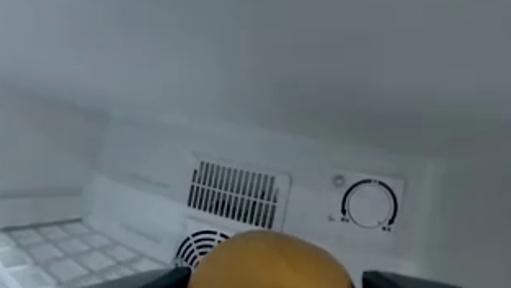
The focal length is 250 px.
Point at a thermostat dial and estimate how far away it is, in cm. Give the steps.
Location: (368, 203)
Opposite edges: (341, 201), (397, 206)
Span in pixels = √((397 - 341)² + (206 - 201)²) = 56 px
Actual span ≈ 4.6 cm
Depth = focal length × actual span / span in pixels = 250 × 4.6 / 56 = 20.5 cm
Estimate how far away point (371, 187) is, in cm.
19.0
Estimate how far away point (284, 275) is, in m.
0.07
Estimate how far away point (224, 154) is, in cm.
22.5
